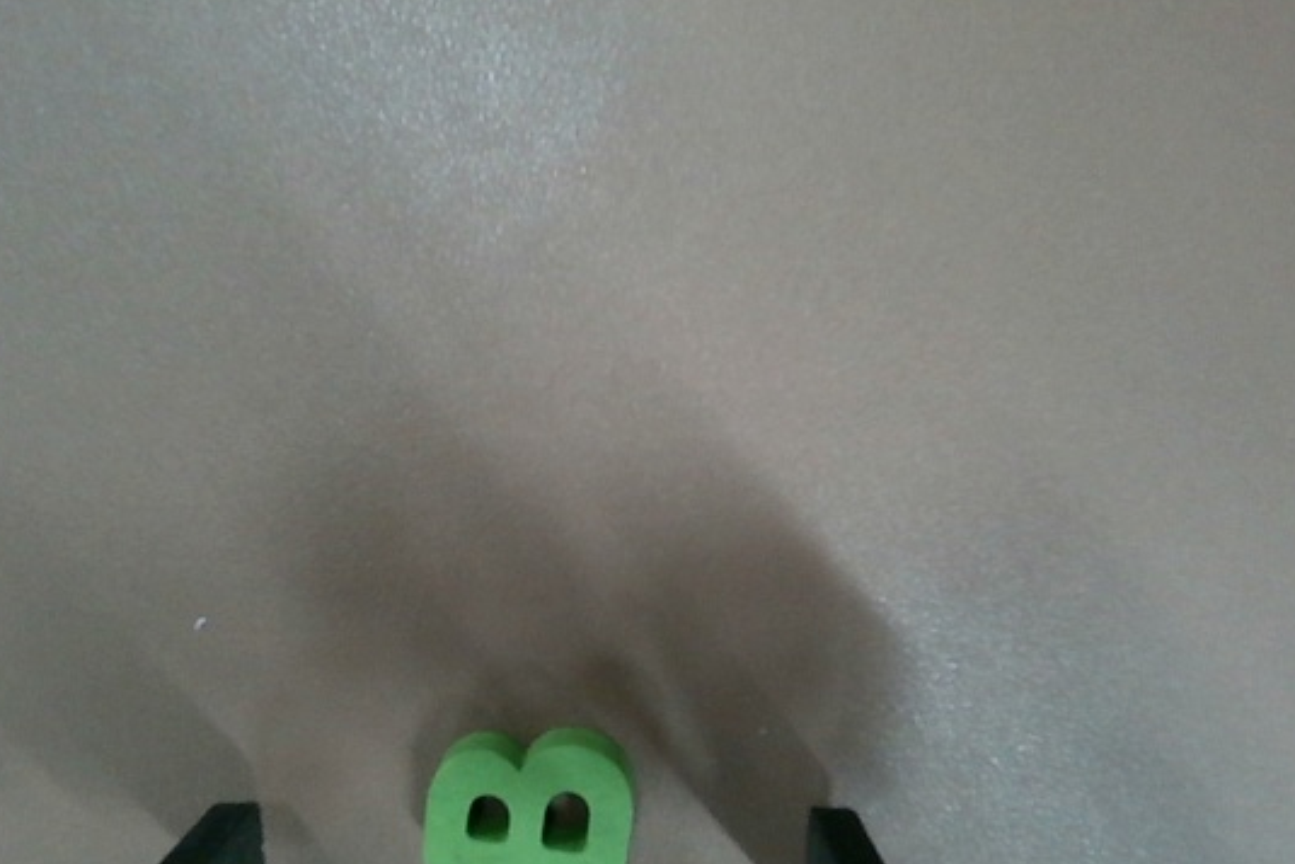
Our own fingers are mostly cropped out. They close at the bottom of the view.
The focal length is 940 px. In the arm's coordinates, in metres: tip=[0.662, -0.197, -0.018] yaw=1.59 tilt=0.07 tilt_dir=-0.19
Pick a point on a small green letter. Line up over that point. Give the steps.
Small green letter: at (540, 816)
Where the gripper would land: (534, 861)
Error right in the picture ≈ 0.003 m
Error up in the picture ≈ 0.018 m
Picture right, in the arm's axes = (cos(yaw), sin(yaw)) = (cos(1.59), sin(1.59)) = (-0.019, 1.000)
Picture up, in the arm's axes = (-sin(yaw), cos(yaw)) = (-1.000, -0.019)
Move = error right · picture right + error up · picture up = 0.003 · (-0.019, 1.000) + 0.018 · (-1.000, -0.019) = (-0.018, 0.003) m
Target = tip + move = (0.662, -0.197) + (-0.018, 0.003) = (0.644, -0.194) m
Length of the move = √((-0.018)² + 0.003²) = 0.018 m
Lined up already (within 0.02 m)? 0.018 < 0.02, so yes
